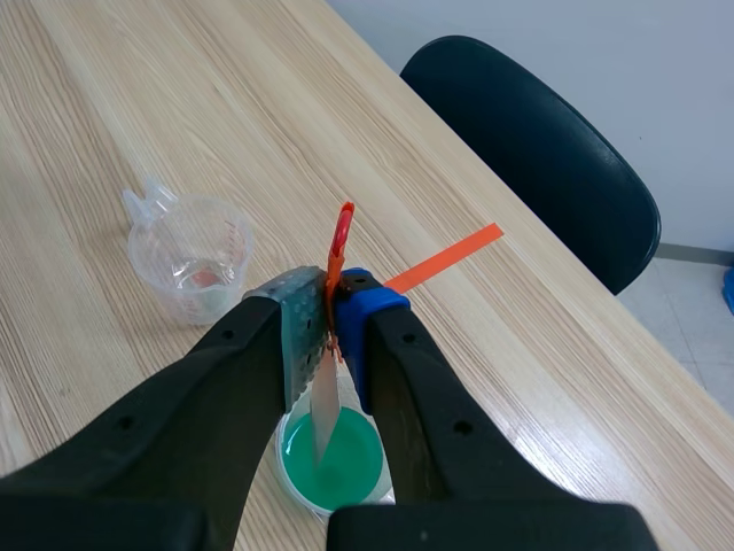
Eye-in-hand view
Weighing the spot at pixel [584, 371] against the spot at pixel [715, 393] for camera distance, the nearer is the spot at pixel [584, 371].
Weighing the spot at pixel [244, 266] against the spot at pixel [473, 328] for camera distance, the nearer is the spot at pixel [244, 266].
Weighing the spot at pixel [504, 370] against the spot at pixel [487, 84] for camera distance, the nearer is the spot at pixel [504, 370].
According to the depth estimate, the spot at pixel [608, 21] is 85.7 cm from the camera.
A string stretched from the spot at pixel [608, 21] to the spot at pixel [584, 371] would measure 74.4 cm.
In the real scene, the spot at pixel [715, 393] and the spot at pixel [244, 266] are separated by 156.4 cm, point to point.
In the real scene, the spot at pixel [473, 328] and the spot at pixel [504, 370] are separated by 5.1 cm, point to point.
